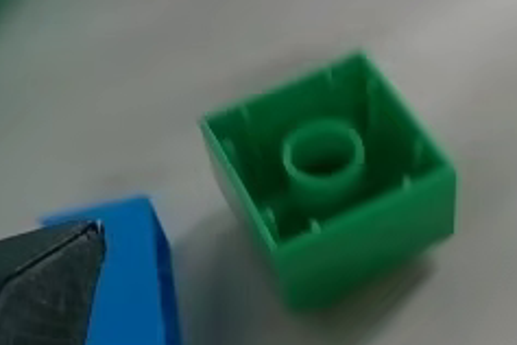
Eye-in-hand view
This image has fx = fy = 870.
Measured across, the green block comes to 3.4 centimetres.
